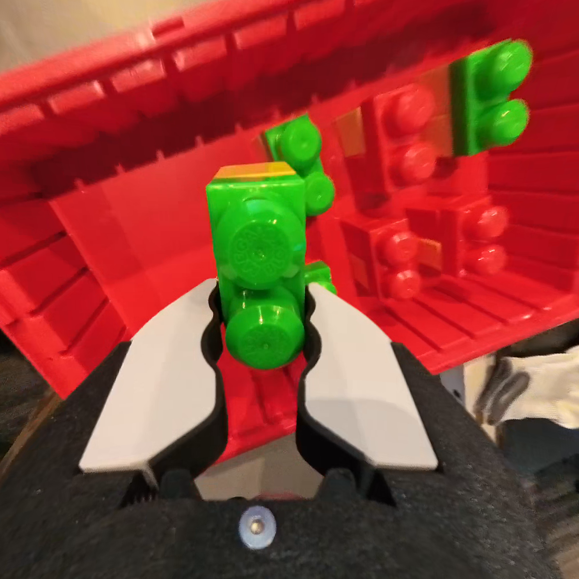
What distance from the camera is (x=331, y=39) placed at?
0.717 feet

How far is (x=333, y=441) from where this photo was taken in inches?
2.59

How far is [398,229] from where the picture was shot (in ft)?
0.836

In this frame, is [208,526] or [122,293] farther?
[122,293]

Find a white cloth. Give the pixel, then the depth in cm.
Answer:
[561, 376], 31.4 cm

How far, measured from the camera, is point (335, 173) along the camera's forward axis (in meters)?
0.289

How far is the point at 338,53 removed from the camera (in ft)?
0.842

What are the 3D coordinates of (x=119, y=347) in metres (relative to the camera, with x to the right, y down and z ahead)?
(-0.050, 0.017, 0.087)

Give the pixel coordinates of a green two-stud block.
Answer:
[257,242]

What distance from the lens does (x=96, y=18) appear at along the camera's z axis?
0.699ft

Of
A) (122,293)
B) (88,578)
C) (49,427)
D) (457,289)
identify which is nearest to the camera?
(88,578)

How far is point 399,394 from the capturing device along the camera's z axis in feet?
0.255

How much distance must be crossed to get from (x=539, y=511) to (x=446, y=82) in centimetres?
334.3

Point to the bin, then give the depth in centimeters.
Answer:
(14, 275), 17.4 centimeters

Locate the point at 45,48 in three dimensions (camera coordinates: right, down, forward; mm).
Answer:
(-167, -162, 210)

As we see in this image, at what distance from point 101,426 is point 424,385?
0.077 metres

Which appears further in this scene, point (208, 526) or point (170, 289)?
point (170, 289)

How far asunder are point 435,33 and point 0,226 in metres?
0.344

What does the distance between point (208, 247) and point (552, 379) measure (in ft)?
1.134

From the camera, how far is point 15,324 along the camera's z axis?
176mm
